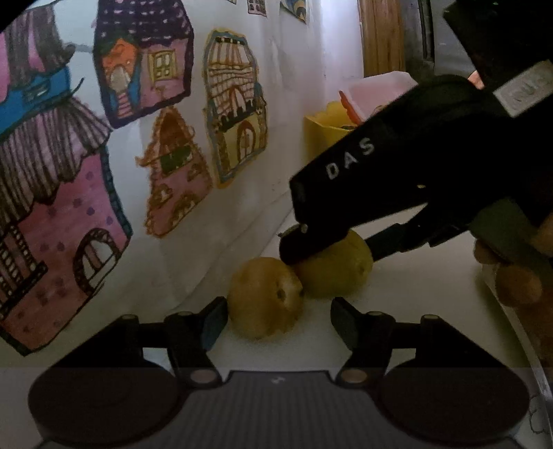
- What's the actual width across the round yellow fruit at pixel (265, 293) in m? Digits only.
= 0.045
